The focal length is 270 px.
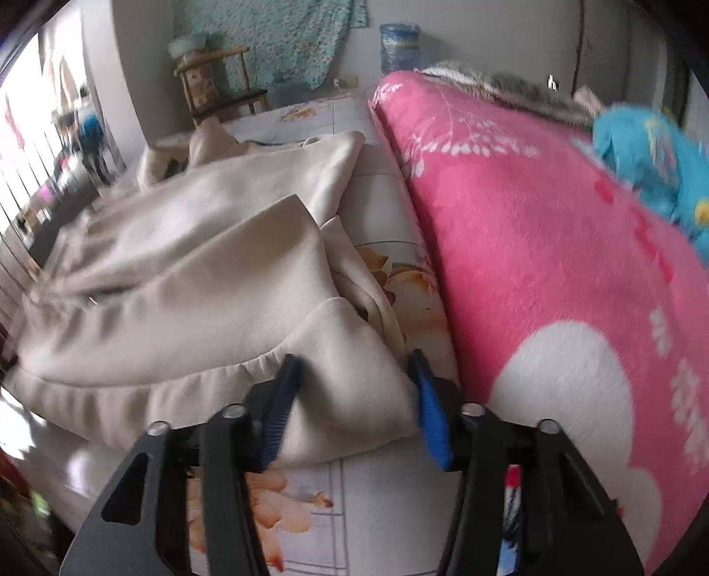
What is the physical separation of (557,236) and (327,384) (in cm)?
18.4

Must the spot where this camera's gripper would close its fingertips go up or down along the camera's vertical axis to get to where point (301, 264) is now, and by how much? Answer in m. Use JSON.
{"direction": "up", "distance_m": 0.052}

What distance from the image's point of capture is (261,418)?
0.237 feet

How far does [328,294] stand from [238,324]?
5.4 centimetres

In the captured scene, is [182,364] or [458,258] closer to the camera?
[182,364]

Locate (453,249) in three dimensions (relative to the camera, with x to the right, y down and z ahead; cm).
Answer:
(7.3, -3.1, 18.4)

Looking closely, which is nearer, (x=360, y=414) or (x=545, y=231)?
(x=360, y=414)

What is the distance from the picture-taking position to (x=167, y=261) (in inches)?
7.27

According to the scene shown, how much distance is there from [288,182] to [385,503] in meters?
0.255

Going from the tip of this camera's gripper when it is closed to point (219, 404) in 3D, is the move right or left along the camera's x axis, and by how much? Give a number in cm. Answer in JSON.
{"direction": "left", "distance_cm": 6.8}

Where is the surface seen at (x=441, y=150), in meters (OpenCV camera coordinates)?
(0.098, -0.155, 0.257)

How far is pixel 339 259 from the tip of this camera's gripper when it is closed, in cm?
6.0

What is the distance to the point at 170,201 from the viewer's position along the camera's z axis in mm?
253

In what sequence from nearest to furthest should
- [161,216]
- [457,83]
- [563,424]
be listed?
[563,424] < [161,216] < [457,83]

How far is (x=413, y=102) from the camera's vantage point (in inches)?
14.45

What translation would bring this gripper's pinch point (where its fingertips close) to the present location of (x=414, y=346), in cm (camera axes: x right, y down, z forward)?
(3.2, -0.9, 0.9)

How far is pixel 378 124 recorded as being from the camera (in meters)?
0.371

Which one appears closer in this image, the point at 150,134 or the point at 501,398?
the point at 501,398

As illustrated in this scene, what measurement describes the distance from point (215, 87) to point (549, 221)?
2107mm

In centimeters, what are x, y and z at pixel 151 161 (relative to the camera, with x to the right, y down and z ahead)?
(-29.7, -19.6, 28.9)

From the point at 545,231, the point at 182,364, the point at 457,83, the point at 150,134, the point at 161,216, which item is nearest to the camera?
the point at 182,364

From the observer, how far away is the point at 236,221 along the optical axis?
206 mm

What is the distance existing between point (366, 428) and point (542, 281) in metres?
0.129

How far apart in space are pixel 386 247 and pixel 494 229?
78mm

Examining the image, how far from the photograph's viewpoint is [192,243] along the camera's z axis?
0.631ft

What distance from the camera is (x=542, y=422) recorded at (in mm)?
65

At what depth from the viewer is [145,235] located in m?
0.226
